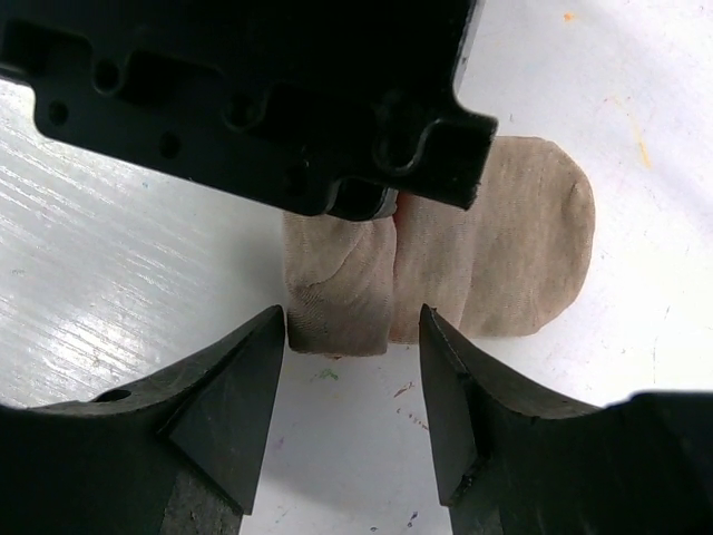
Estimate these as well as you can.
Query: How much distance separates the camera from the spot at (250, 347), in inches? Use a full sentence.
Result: The spot at (250, 347) sits 4.3 inches from the camera.
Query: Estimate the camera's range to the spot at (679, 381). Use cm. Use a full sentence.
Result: The distance between the lens and the spot at (679, 381) is 20.8 centimeters.
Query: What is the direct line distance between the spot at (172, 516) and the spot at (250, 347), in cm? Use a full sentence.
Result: The 3D distance between the spot at (172, 516) and the spot at (250, 347) comes to 4.3 centimeters.
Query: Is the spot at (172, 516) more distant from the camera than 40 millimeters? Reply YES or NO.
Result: YES.
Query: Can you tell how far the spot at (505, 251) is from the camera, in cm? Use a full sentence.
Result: The camera is separated from the spot at (505, 251) by 17.2 centimeters.
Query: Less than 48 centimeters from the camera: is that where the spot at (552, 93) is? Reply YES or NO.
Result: YES.
